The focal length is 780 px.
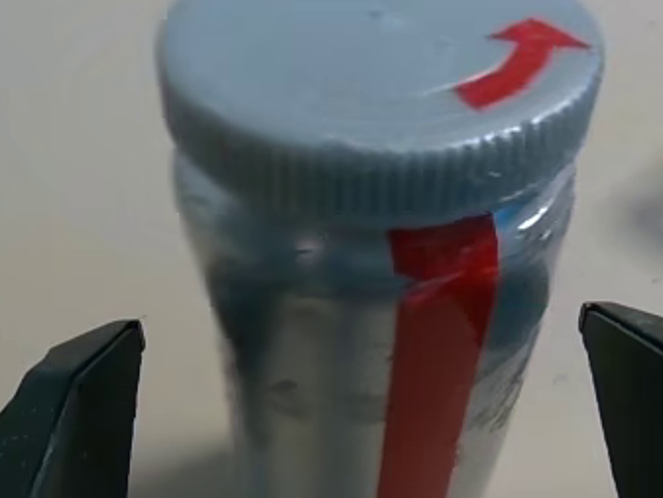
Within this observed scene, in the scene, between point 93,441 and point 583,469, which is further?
point 583,469

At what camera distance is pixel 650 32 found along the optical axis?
333 mm

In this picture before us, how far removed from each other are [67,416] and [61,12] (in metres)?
0.271

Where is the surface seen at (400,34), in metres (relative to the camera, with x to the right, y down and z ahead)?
(0.008, -0.025, 0.093)

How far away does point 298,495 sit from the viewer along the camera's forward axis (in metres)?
0.122

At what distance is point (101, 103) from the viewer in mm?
274

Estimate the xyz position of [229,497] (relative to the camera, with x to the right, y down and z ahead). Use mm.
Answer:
(-22, 53, 163)

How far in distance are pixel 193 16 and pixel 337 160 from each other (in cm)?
3.0

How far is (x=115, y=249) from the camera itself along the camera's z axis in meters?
0.219

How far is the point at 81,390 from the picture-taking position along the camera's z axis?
0.312 ft

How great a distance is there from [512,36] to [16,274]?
0.526 ft

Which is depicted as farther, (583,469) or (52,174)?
(52,174)

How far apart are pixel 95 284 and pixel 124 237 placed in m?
0.020

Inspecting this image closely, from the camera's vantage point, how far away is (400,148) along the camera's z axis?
80 millimetres

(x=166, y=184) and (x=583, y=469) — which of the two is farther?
(x=166, y=184)

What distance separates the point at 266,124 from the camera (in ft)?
0.269

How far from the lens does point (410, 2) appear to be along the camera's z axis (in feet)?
0.322
